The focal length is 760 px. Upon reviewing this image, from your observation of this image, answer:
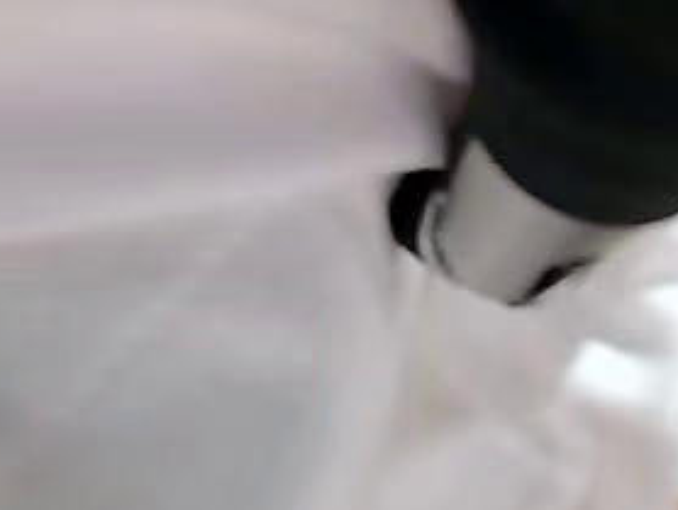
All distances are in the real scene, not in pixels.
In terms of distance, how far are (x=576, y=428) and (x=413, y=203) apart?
0.158ft

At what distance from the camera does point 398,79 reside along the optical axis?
95mm

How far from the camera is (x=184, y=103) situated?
98mm

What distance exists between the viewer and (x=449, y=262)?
0.115m

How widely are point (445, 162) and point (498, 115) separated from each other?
19 millimetres

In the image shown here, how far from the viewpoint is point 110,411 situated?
0.395 ft

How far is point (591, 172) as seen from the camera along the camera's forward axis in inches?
3.28

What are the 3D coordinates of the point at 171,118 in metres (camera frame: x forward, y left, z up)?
(0.100, 0.022, 0.018)

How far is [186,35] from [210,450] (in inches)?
2.52

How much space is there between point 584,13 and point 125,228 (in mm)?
70

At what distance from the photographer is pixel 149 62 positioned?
9.5 cm

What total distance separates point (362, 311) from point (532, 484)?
0.144ft

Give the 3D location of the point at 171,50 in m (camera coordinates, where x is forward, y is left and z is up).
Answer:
(0.094, 0.020, 0.025)

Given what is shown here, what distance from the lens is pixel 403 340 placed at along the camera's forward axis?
12.1 centimetres

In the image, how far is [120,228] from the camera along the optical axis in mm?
111

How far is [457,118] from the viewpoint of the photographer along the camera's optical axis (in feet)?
0.320

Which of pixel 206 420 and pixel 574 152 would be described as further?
pixel 206 420

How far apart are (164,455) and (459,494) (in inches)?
1.97

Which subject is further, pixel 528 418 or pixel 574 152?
pixel 528 418

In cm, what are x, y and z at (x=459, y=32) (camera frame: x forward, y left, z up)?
(8.7, -1.4, 2.5)
